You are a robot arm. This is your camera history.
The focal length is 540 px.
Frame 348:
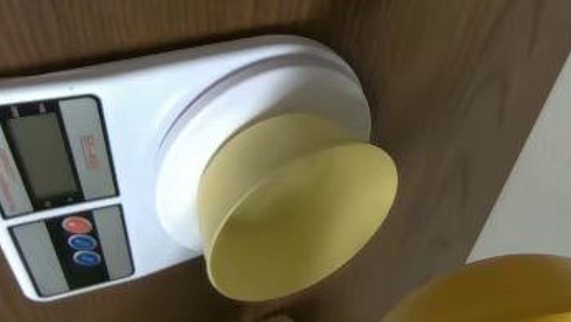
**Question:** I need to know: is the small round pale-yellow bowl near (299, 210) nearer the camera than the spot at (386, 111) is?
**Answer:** yes

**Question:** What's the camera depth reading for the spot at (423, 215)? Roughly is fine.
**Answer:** 22 inches

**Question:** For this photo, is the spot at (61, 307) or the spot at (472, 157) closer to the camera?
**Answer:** the spot at (61, 307)

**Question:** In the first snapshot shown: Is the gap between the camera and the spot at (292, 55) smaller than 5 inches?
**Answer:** no

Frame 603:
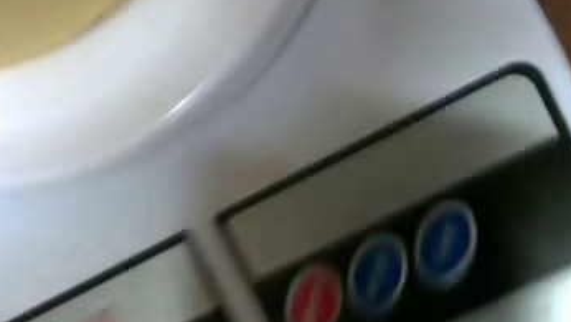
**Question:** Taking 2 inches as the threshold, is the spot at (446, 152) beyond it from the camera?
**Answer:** yes

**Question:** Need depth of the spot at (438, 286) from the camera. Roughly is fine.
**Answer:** 4 inches

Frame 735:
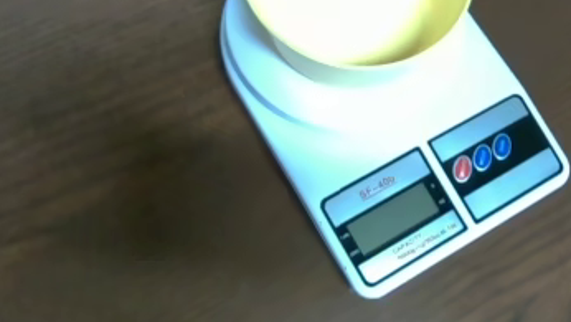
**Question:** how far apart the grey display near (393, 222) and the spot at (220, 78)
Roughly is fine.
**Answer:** 6 inches

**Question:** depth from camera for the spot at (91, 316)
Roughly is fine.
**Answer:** 12 inches

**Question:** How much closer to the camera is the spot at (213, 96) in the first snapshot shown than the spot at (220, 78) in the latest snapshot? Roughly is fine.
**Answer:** 3 inches

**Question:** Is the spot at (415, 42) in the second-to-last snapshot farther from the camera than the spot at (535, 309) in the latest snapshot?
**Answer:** no

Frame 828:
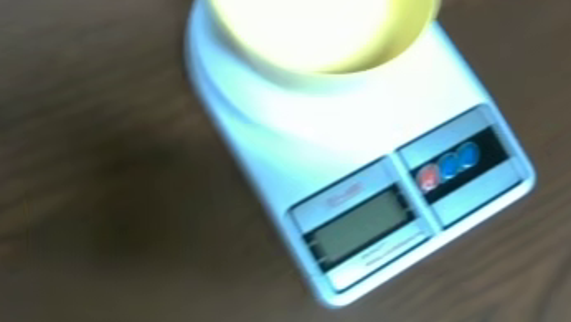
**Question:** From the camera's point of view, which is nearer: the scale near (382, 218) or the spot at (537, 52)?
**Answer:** the scale near (382, 218)

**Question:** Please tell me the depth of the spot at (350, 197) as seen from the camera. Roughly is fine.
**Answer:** 12 inches

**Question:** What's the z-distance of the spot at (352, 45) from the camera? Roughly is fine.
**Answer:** 12 inches

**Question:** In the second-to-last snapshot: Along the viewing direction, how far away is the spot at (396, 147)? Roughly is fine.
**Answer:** 12 inches

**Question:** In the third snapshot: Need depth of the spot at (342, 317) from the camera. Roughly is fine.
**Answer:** 11 inches

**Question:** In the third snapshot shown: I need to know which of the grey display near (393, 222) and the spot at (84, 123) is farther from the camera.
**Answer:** the spot at (84, 123)

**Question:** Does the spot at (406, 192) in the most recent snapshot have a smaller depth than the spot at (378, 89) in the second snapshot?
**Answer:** no

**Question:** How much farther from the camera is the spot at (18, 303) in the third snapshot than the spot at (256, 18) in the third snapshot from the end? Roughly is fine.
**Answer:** 8 inches

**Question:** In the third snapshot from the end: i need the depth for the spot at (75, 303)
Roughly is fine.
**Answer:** 5 inches

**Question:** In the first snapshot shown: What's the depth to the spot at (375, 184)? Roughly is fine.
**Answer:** 12 inches

